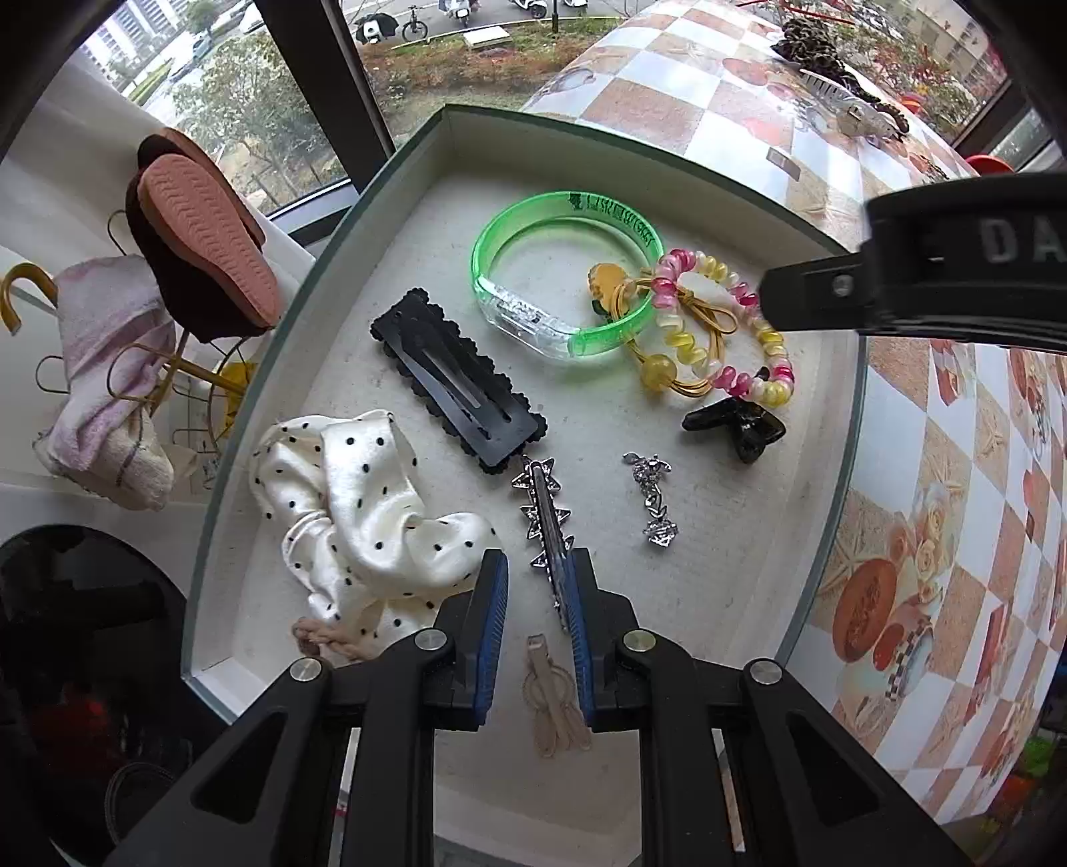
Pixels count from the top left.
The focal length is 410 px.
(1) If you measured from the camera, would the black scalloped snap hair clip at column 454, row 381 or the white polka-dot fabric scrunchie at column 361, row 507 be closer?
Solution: white polka-dot fabric scrunchie
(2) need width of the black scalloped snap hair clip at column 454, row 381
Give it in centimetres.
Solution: 2.9
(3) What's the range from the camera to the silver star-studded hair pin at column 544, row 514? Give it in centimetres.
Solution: 13.9
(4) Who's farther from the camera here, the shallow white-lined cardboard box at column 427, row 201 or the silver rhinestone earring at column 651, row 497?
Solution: shallow white-lined cardboard box
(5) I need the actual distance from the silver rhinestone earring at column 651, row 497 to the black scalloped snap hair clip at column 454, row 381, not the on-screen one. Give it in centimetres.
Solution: 8.4
